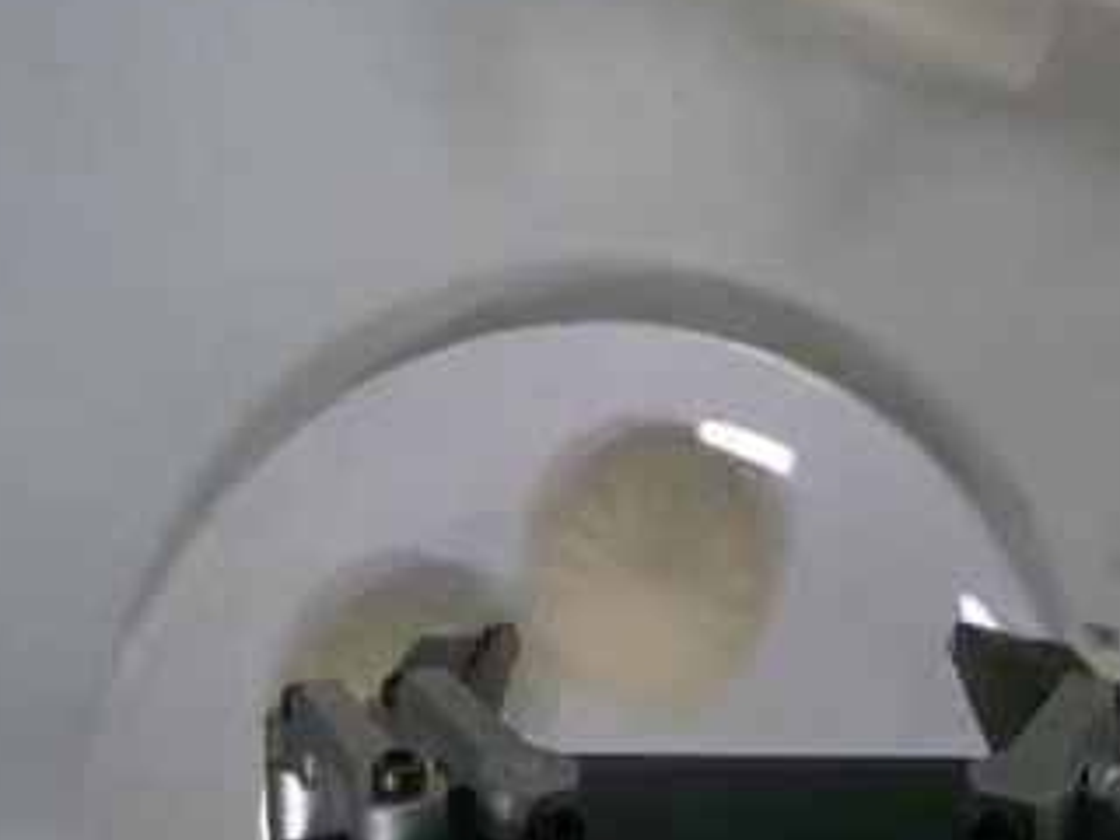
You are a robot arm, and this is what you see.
- Say the depth of the baozi at column 652, row 551. (in centimeters) Round it. Just the number.
= 39
- Let me know the depth of the plate at column 257, row 533. (in centimeters) Round it. Just the number.
= 36
- 10 cm wide hole, the baozi at column 652, row 551 pass or not
(yes/no)
= yes
